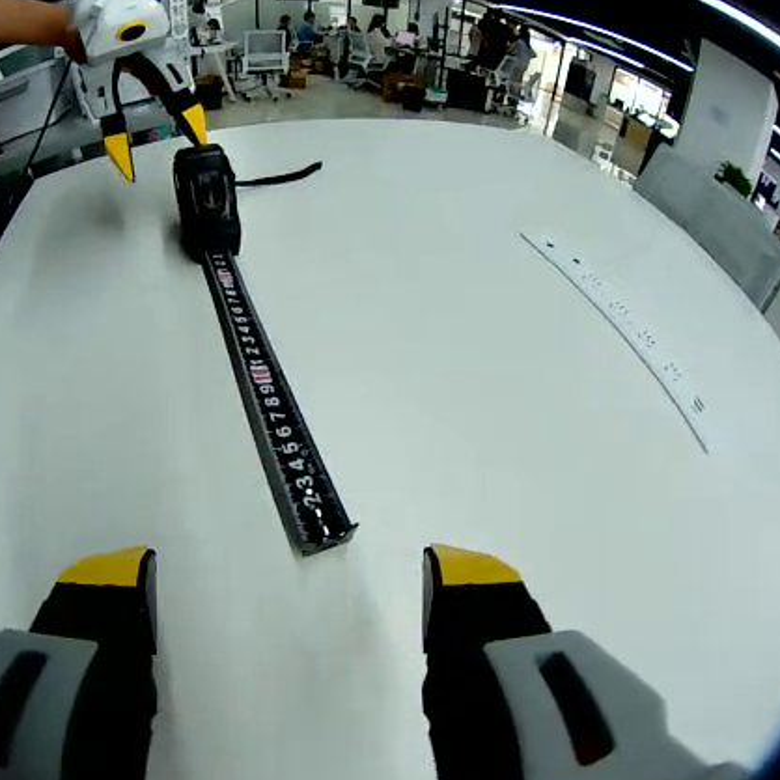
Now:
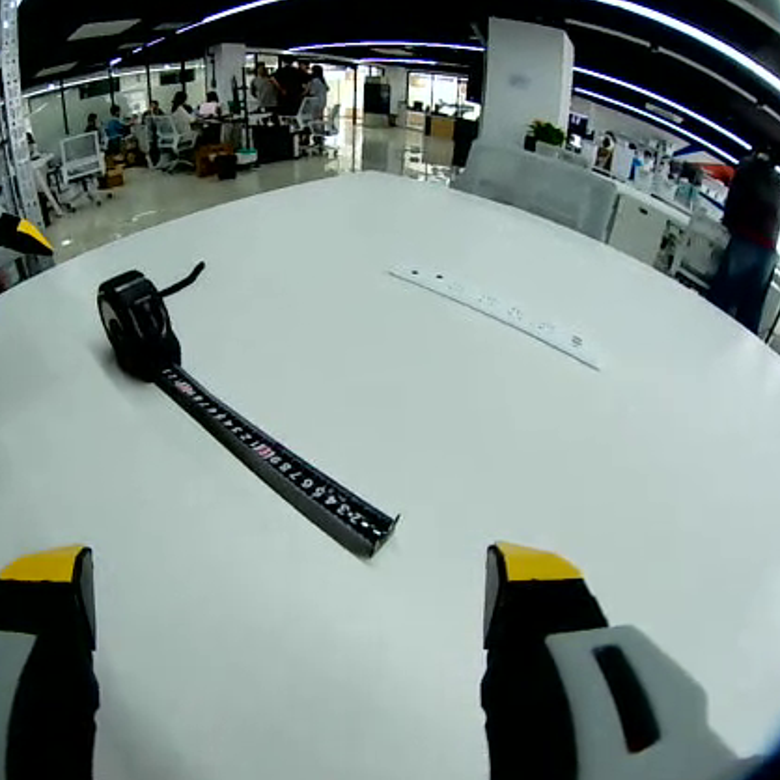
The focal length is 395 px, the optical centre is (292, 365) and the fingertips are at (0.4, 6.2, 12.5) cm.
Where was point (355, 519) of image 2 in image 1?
[310, 501]
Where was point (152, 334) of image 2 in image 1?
[208, 213]
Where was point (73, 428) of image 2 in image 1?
[105, 290]
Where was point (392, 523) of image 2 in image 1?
[348, 528]
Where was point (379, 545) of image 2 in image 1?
[320, 548]
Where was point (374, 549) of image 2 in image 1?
[311, 550]
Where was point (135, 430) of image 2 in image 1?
[158, 310]
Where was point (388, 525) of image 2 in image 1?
[342, 529]
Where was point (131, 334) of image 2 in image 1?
[189, 208]
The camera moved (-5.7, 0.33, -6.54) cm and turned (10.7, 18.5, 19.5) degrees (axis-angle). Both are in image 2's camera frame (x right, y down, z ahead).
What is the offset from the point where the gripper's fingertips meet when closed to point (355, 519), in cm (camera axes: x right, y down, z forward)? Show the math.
Same point in image 1: (310, 501)
Lens distortion: small
With the camera's turn undone = (310, 501) rotated by (-10.7, -18.5, -19.5) degrees = (242, 600)
Parallax in x = 242 - 355 = -113 px
Pixels from centre = 242 - 292 = -50 px
Depth = (focal length * move right - pixels from centre * move ahead) / parallax = (395 * (-5.7) - (-50) * (-6.54)) / (-113) = (-2251.5 - 327) / (-113) = -2578.5 / (-113) = 22.8 cm
Right of the camera ~ 3.9 cm
Down from the camera ~ 9.5 cm
From the fingertips = (right, down, depth) - fingertips = (3.9, 9.5, 22.8) - (0.4, 6.2, 12.5) = (3.5, 3.3, 10.3) cm
Between the fingers? no
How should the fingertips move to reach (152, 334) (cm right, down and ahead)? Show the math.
Same point in image 1: (208, 213)
Lens distortion: small
With the camera's turn undone = (208, 213) rotated by (-10.7, -18.5, -19.5) degrees = (29, 339)
Parallax in x = 29 - 152 = -123 px
Pixels from centre = 29 - 292 = -263 px
Depth = (focal length * move right - pixels from centre * move ahead) / parallax = (395 * (-5.7) - (-263) * (-6.54)) / (-123) = (-2251.5 - 1720.02) / (-123) = -3971.52 / (-123) = 32.3 cm
Right of the camera ~ -12.0 cm
Down from the camera ~ -2.7 cm
From the fingertips = (right, down, depth) - fingertips = (-12.0, -2.7, 32.3) - (0.4, 6.2, 12.5) = (-12.4, -8.9, 19.8) cm
Between the fingers? no
